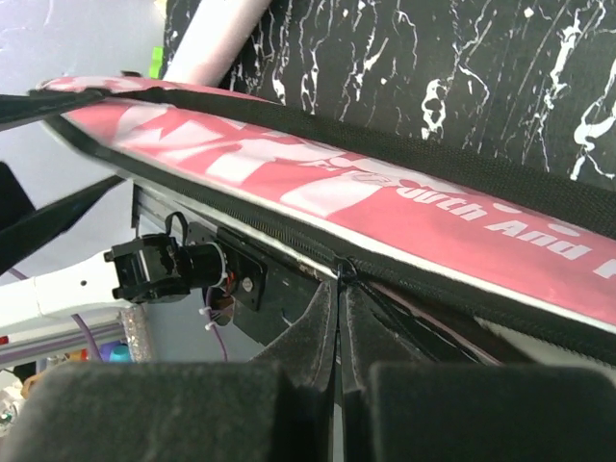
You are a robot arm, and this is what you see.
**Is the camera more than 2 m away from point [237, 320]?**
No

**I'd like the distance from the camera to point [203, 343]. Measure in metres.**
Around 0.691 m.

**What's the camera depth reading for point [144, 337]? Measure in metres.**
Close to 0.845 m.

